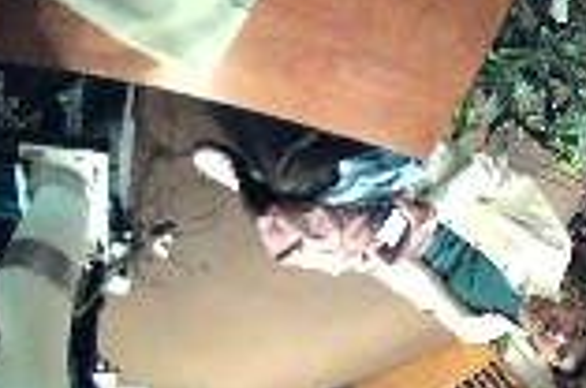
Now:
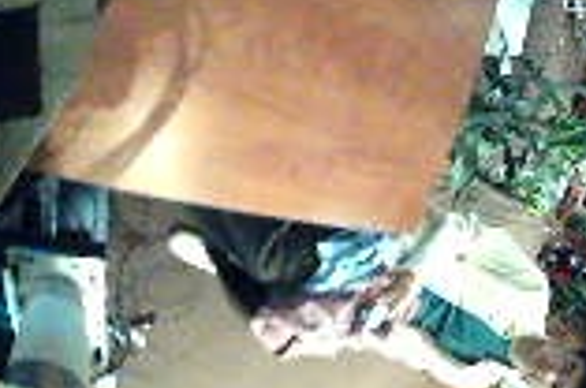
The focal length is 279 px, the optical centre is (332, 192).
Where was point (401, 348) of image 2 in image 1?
[408, 283]
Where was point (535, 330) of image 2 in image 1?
[549, 288]
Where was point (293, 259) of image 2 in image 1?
[311, 172]
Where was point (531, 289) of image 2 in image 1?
[552, 246]
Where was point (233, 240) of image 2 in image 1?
[255, 151]
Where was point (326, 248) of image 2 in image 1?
[348, 166]
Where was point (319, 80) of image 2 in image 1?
out of view
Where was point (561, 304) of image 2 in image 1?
[582, 277]
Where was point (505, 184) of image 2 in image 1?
[542, 134]
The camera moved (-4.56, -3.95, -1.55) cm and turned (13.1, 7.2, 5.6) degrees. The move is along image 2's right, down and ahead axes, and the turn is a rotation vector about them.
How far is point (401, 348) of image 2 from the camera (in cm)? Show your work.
Same point in image 1: (408, 283)
Lens distortion: too large to triangulate
Depth by eye ≈ 85.8 cm
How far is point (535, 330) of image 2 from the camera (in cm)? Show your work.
Same point in image 1: (549, 288)
Lens distortion: too large to triangulate
Depth by eye ≈ 66.0 cm
